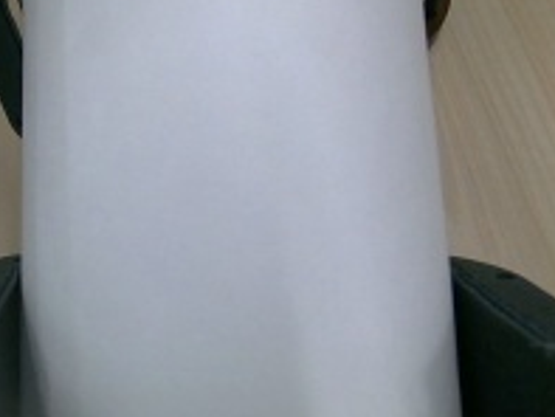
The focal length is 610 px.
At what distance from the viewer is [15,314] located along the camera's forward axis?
0.079m

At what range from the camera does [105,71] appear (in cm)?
7.8

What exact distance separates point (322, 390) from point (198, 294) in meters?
0.018

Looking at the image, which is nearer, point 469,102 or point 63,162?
point 63,162

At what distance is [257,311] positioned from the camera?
0.235ft

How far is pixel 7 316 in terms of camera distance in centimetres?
7.6

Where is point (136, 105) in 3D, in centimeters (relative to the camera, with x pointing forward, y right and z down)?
(7.7, -1.8, -1.3)

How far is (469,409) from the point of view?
91mm

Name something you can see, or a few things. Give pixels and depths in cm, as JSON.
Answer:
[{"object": "cup", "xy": [232, 246], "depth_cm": 7.3}]

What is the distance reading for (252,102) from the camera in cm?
7.8

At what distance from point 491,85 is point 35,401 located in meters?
0.277

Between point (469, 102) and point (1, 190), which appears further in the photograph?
point (469, 102)

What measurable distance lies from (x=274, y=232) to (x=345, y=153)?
0.047ft

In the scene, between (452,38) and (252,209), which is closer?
(252,209)

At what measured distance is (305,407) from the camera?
0.229ft

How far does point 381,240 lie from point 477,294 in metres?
0.019

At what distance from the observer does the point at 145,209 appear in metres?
0.074

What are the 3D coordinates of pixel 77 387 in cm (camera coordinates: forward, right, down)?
(7.0, -2.4, 2.2)
